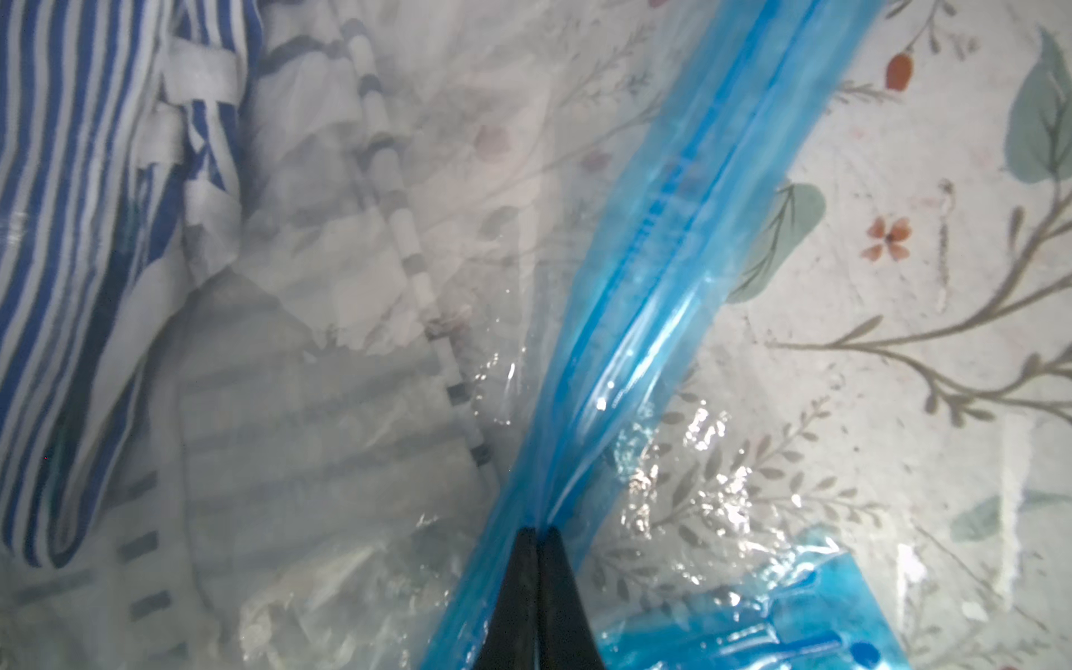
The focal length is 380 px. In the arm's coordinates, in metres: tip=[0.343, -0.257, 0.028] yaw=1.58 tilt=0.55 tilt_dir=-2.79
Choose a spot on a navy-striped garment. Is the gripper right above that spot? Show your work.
Navy-striped garment: pixel (124, 77)
Where the gripper would land: (544, 525)
Error right in the image ≈ -0.137 m
Error up in the image ≈ 0.131 m
Image right, in the arm's axes = (cos(yaw), sin(yaw)) = (cos(1.58), sin(1.58)) = (-0.009, 1.000)
Image up, in the arm's axes = (-sin(yaw), cos(yaw)) = (-1.000, -0.009)
Move = error right · image right + error up · image up = -0.137 · (-0.009, 1.000) + 0.131 · (-1.000, -0.009) = (-0.130, -0.138) m
Target = tip + move = (0.343, -0.257) + (-0.130, -0.138) = (0.213, -0.395) m
Distance to move = √((-0.130)² + (-0.138)²) = 0.190 m
Lined up (within 0.02 m)? 0.190 ≥ 0.02, so no
